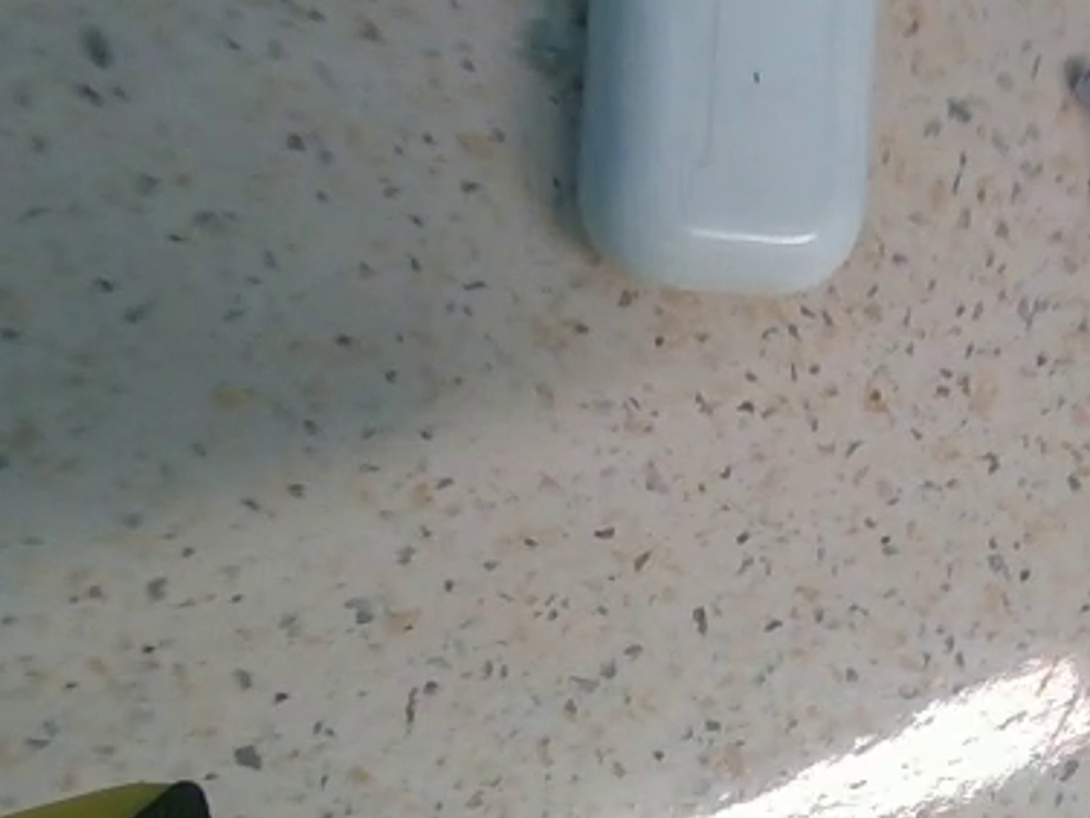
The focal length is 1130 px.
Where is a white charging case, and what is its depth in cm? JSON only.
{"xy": [729, 71], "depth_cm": 16.5}
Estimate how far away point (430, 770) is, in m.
0.176
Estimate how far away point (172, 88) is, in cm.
16.2
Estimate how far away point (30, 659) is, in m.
0.161
